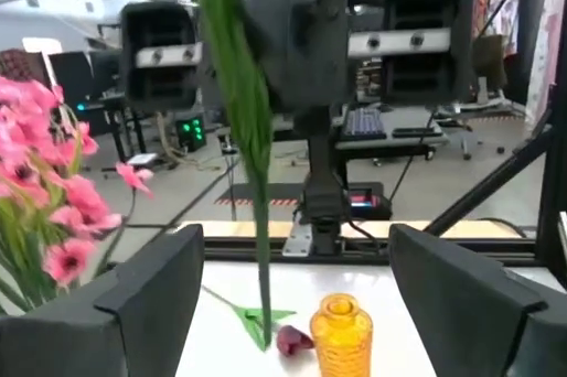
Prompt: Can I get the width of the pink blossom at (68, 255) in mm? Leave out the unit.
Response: 30

